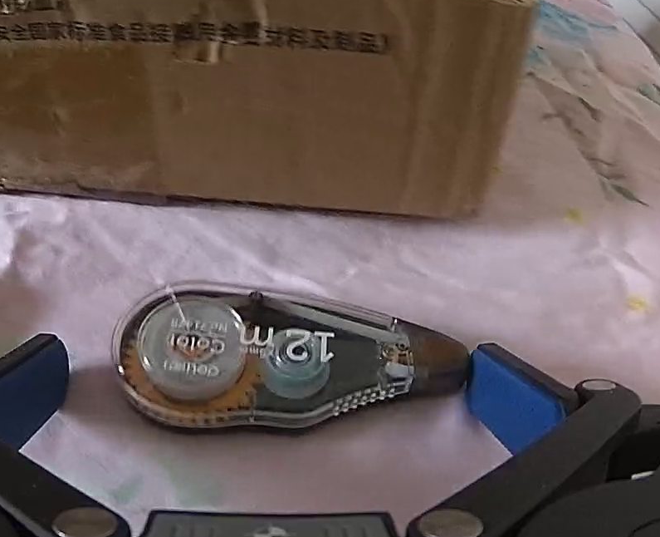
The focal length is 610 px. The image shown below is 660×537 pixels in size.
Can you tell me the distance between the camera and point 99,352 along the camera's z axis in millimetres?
152

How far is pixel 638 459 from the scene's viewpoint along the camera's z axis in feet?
0.279

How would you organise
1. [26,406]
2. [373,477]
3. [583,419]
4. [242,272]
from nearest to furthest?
[583,419], [26,406], [373,477], [242,272]

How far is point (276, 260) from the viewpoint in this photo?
17.6 centimetres

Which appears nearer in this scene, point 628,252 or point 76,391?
point 76,391

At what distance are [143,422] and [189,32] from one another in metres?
0.095

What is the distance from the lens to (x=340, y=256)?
7.04 inches

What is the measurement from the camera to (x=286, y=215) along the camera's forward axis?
18.6cm

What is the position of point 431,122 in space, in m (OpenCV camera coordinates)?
(0.027, -0.037, 0.157)

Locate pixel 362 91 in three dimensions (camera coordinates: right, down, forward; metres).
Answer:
(0.008, -0.044, 0.151)

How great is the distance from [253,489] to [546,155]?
15.7 centimetres

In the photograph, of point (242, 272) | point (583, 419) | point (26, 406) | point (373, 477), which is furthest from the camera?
point (242, 272)

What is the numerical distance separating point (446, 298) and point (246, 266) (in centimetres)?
5.7

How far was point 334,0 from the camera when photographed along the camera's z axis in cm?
13.2

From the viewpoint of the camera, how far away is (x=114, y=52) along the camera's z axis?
143mm

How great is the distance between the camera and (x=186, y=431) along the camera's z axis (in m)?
0.141

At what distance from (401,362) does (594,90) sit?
175mm

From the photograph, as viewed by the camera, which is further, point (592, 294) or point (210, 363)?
point (592, 294)

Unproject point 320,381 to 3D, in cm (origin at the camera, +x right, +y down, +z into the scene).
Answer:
(-0.2, 2.6, 14.2)

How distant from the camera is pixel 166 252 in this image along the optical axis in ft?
0.572

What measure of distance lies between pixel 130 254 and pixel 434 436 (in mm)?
98

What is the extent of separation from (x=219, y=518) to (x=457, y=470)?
0.093 metres

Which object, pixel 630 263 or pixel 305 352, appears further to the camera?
pixel 630 263
